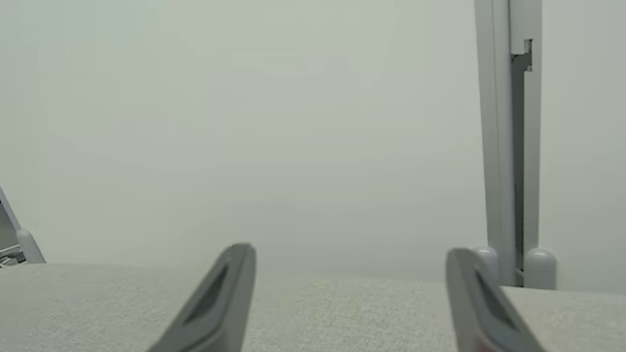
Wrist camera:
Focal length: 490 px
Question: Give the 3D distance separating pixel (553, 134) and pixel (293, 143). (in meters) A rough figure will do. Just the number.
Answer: 0.34

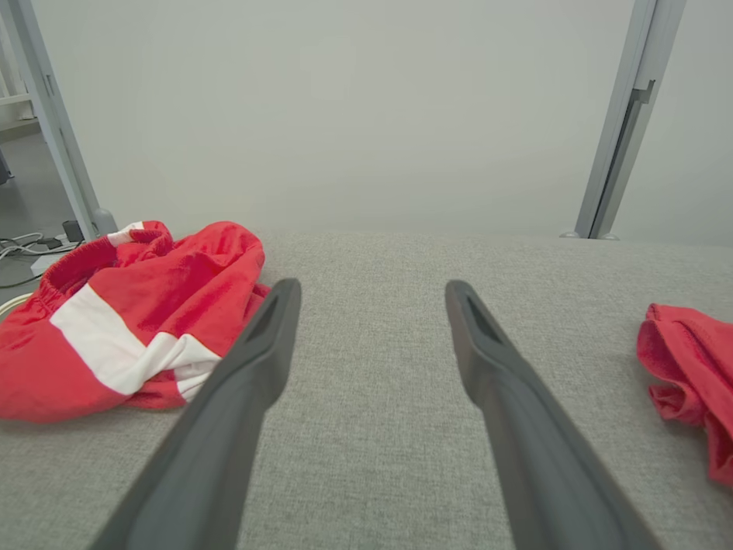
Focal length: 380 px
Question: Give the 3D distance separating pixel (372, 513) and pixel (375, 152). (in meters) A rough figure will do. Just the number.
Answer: 0.60

